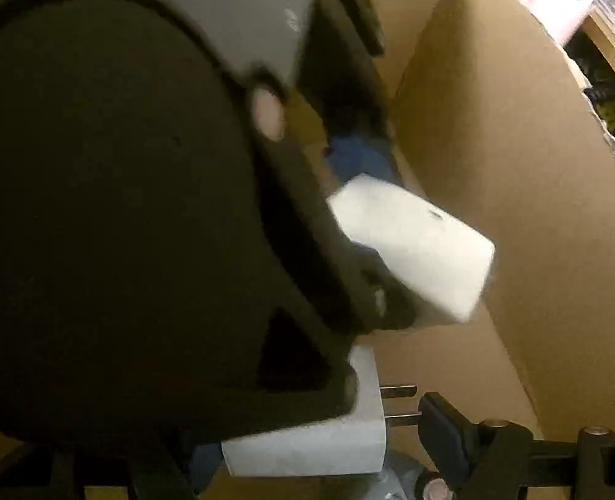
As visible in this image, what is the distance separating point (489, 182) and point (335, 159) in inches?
3.28

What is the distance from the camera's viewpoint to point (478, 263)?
12.7cm

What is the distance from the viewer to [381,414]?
12.4 cm

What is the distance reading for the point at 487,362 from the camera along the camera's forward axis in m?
0.198

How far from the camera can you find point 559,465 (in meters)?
0.078

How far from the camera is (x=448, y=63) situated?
174 millimetres

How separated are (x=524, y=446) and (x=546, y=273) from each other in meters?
0.098

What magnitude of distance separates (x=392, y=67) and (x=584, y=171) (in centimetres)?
10.3

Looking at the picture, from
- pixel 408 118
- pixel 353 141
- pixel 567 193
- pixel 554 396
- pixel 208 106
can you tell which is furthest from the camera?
pixel 408 118

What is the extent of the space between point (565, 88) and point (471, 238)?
0.060m

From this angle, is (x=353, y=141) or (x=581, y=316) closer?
(x=353, y=141)

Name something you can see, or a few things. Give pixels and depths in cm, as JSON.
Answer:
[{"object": "white two-pronged plug adapter", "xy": [328, 437], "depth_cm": 12.1}]

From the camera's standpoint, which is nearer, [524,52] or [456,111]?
[524,52]

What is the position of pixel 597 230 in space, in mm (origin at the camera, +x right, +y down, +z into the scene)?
(95, -8, 130)

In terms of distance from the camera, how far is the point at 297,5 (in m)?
0.068

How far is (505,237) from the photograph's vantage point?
0.588 feet

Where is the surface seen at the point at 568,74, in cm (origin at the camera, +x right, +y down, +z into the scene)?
(8.2, -5.8, 12.3)

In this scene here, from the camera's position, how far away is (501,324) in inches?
7.86
